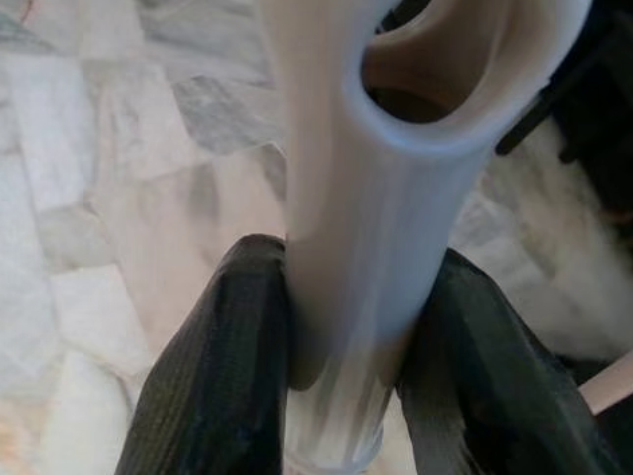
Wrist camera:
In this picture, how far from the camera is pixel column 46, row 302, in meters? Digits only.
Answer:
0.810
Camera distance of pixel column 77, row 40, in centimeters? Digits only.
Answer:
107.4
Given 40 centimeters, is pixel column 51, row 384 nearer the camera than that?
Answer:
Nope
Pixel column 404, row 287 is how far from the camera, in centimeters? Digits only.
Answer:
7.0
